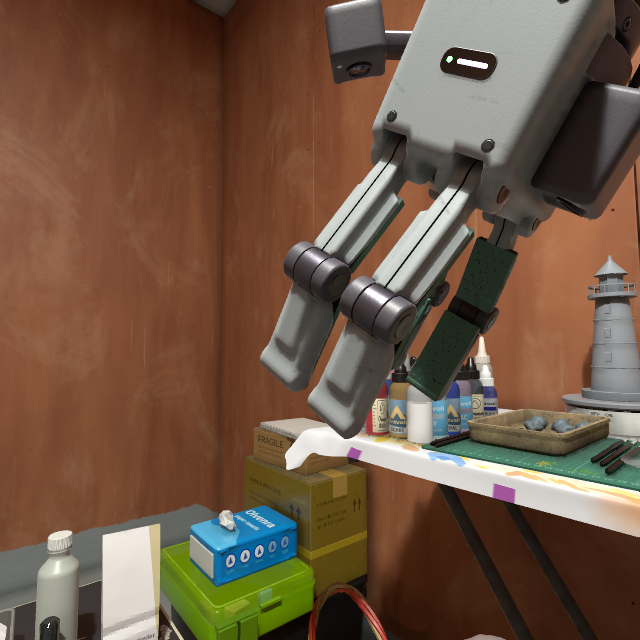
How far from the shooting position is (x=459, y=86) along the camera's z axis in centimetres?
13.4

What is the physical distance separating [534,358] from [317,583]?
28.51 inches

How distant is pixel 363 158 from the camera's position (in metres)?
1.207

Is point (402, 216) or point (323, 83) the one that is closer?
point (402, 216)

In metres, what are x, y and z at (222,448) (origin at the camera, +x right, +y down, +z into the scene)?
(-0.429, 0.566, 1.833)

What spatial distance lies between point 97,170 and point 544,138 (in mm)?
1833

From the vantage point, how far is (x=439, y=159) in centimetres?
14.0

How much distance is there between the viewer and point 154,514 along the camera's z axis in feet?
5.500

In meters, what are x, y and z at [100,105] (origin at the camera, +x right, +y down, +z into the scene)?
(-0.865, -0.845, 1.640)

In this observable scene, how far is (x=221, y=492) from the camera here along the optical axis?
1823 millimetres

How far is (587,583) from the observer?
0.722 m

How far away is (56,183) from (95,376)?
72.7 centimetres

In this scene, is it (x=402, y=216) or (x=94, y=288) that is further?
(x=94, y=288)

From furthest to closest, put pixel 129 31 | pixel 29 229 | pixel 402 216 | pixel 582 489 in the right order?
pixel 129 31 → pixel 29 229 → pixel 402 216 → pixel 582 489

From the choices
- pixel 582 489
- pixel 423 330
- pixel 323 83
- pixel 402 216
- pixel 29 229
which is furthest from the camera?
pixel 29 229

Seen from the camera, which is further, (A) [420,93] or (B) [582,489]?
(B) [582,489]

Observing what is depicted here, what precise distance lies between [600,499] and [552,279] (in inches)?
21.51

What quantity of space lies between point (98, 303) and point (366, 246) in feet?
5.512

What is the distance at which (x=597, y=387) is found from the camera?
0.616m

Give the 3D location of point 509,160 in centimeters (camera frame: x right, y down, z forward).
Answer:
(5.8, -4.9, 12.7)

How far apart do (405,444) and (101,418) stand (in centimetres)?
142.4

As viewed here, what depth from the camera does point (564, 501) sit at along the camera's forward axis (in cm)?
35.6

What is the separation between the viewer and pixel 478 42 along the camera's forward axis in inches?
5.13
